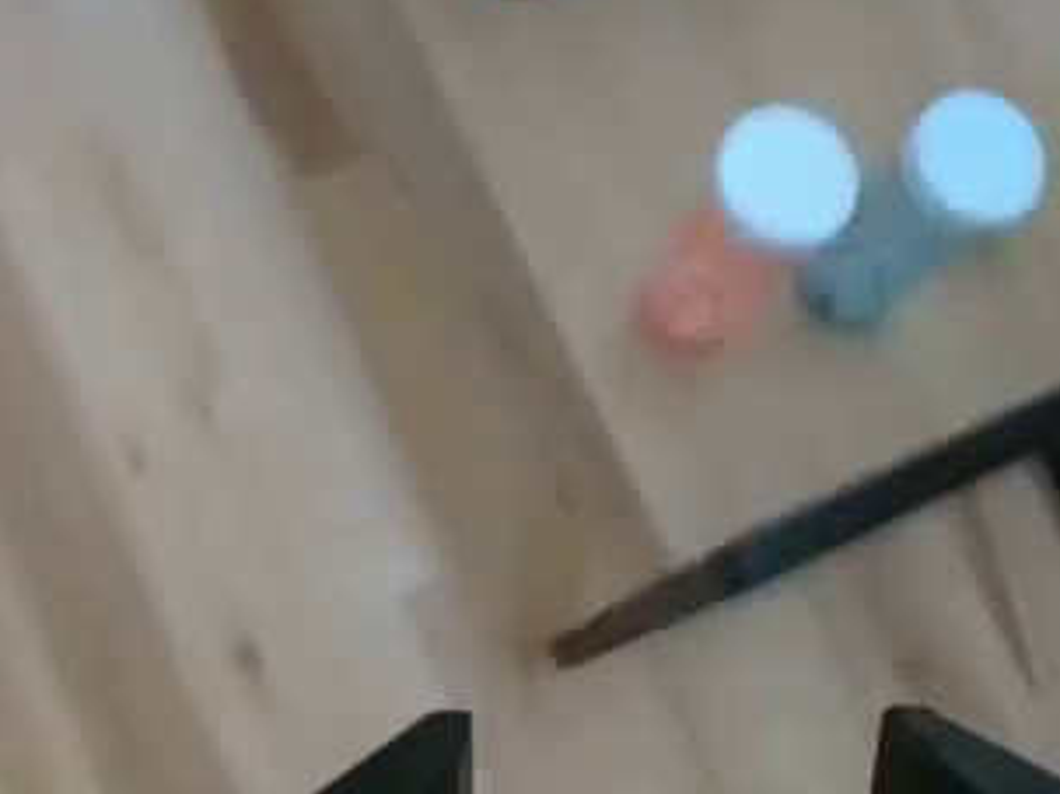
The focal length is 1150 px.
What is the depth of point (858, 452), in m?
0.26
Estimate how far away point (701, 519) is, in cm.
24.9
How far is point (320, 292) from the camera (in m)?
0.39
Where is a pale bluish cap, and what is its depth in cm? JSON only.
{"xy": [785, 173], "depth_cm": 20.3}
